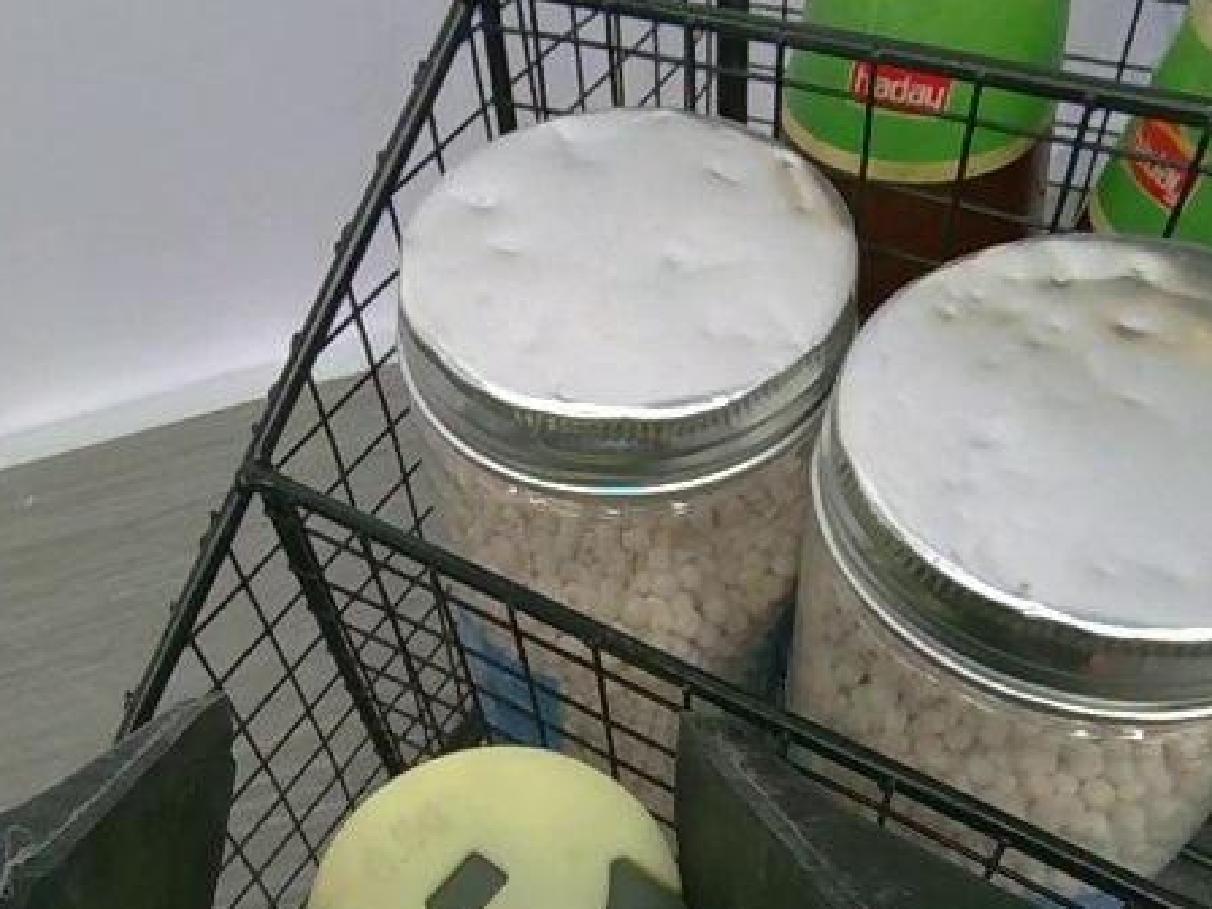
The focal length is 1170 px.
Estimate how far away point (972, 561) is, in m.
0.114
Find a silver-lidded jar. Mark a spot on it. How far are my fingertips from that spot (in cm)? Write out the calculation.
Where the fingertips would meet: pixel (447, 739), depth ≈ 14.9 cm
Silver-lidded jar: pixel (628, 250), depth ≈ 14.4 cm
Ahead = object depth - fingertip depth = 14.4 - 14.9 = -0.5 cm
Right of the fingertips ≈ 2.2 cm
Down from the fingertips ≈ -6.1 cm
Total distance = √(ahead² + right² + down²) = √((-0.5)² + 2.2² + (-6.1)²) = 6.5 cm
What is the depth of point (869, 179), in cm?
17.8
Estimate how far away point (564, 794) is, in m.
0.128
